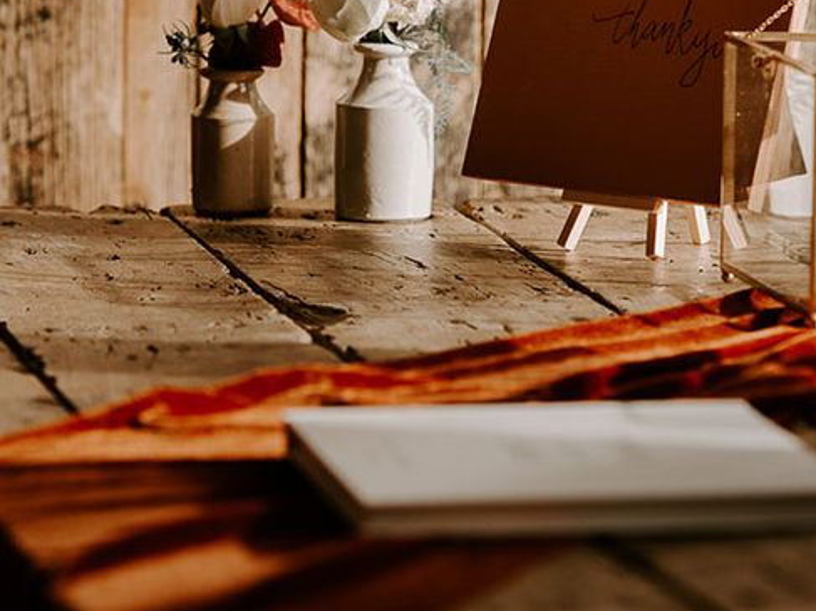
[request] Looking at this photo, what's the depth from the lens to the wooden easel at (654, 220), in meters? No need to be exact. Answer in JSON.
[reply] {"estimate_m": 2.1}
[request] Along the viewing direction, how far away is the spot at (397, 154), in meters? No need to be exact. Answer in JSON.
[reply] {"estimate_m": 2.2}
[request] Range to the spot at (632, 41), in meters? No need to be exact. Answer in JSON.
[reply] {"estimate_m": 2.1}
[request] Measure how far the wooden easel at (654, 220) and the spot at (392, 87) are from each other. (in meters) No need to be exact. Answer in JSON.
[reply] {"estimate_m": 0.2}
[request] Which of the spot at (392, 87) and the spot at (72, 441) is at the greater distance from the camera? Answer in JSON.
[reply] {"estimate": "spot at (392, 87)"}
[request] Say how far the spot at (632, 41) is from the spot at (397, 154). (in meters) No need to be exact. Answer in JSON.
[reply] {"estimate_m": 0.2}
